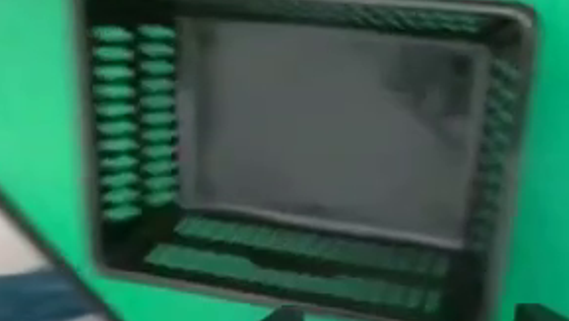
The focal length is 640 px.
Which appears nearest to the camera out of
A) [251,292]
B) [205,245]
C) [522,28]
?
[522,28]

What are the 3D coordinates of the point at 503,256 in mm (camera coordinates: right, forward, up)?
(76, 213, -34)

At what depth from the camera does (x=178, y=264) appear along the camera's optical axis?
10.09 inches

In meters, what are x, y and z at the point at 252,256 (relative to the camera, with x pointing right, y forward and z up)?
(-0.013, 0.262, -0.040)

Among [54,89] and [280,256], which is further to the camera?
[54,89]

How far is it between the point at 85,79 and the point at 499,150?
14.7cm

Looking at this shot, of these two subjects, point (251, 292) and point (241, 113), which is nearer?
point (251, 292)

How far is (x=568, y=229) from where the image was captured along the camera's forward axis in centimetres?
24.3

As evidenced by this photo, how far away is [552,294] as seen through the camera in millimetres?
251

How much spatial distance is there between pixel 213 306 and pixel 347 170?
98mm

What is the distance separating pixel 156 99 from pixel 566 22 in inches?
6.32

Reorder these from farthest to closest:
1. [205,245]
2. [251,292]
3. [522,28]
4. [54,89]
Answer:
[54,89]
[205,245]
[251,292]
[522,28]

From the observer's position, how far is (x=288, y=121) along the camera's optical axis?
0.892 ft

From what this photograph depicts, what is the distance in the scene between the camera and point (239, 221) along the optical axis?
287 mm

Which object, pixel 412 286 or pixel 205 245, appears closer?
pixel 412 286

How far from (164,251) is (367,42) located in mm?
118

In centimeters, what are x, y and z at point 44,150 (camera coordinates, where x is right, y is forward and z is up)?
(-11.6, 32.2, 0.4)

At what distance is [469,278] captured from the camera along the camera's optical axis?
24.1 centimetres

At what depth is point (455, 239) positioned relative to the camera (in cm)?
25.9

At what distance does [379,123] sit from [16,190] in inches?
7.53

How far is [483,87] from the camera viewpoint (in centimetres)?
24.0

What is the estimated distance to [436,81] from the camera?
24.6cm

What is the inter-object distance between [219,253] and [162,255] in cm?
2.3
